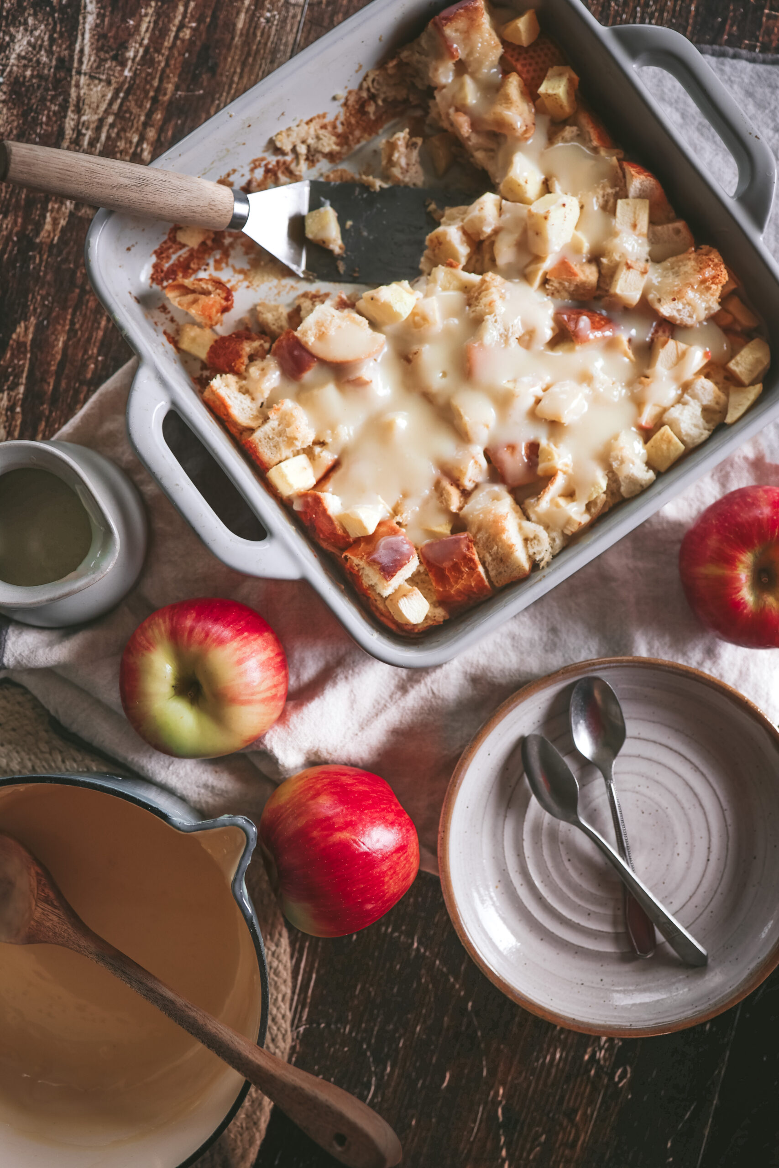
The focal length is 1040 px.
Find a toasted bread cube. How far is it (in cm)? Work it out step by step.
Location: (498, 535)
Opposite edges: (483, 487), (512, 581)
Size in the image = √((512 − 483)² + (581 − 487)²) = 98 px
Real size ≈ 4.4 cm
Distance from the camera = focal length × real size ÷ size in the image = 1040 × 4.4 ÷ 98 = 46.7 cm
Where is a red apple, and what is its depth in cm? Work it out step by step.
Location: (337, 848)
Opposite edges: (322, 766), (352, 932)
Size in the image = √((352 − 322)² + (932 − 766)²) = 169 px
Real size ≈ 7.5 cm
Distance from the camera = focal length × real size ÷ size in the image = 1040 × 7.5 ÷ 169 = 46.2 cm
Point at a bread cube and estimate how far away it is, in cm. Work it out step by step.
Location: (687, 286)
Opposite edges: (656, 312), (721, 256)
Size in the image = √((721 − 656)² + (312 − 256)²) = 86 px
Real size ≈ 3.9 cm
Distance from the camera = focal length × real size ÷ size in the image = 1040 × 3.9 ÷ 86 = 47.2 cm
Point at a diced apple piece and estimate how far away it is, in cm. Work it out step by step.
Location: (339, 336)
Opposite edges: (300, 326), (383, 347)
Size in the image = √((383 − 300)² + (347 − 326)²) = 86 px
Real size ≈ 3.9 cm
Distance from the camera = focal length × real size ÷ size in the image = 1040 × 3.9 ÷ 86 = 47.2 cm
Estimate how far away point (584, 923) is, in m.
0.485
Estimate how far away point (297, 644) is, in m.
0.495
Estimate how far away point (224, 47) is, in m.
0.522
